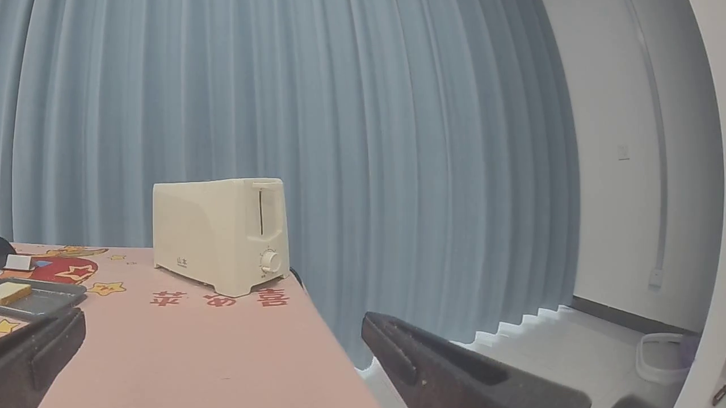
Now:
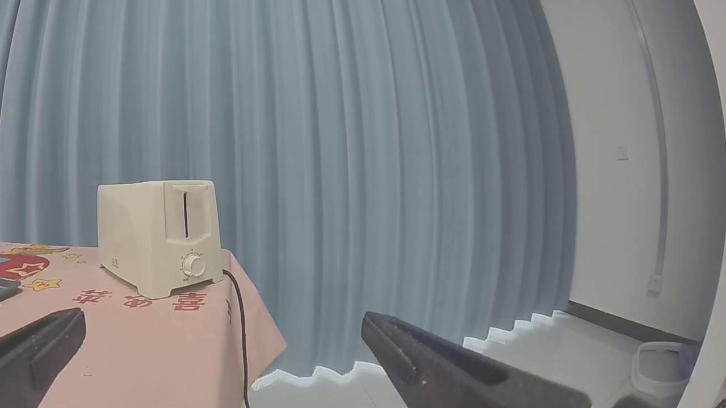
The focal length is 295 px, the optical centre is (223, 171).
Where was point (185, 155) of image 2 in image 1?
[208, 155]
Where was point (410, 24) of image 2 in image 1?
[424, 27]
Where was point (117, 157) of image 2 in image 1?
[140, 156]
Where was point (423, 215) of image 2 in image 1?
[438, 212]
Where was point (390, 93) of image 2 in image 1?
[407, 95]
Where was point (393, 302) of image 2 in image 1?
[410, 298]
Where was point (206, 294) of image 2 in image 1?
[284, 289]
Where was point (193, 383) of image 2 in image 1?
[330, 369]
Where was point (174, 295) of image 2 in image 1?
[255, 292]
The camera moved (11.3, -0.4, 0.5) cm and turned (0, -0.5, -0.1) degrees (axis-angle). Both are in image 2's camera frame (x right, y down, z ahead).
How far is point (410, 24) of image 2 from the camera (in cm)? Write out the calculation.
In image 1: (424, 27)
Lens distortion: too large to triangulate
Depth ≈ 122.4 cm
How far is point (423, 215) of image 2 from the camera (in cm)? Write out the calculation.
In image 1: (438, 212)
Lens distortion: too large to triangulate
Depth ≈ 117.8 cm
